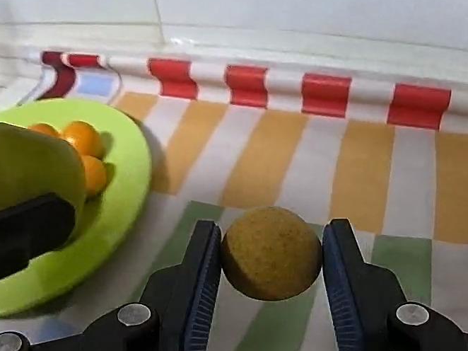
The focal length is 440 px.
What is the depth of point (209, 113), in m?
0.364
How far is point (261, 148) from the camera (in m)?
0.326
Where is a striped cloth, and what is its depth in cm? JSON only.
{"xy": [443, 214], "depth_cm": 26.2}
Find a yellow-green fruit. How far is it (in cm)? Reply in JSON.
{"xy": [271, 252], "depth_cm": 11.0}
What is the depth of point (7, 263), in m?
0.099
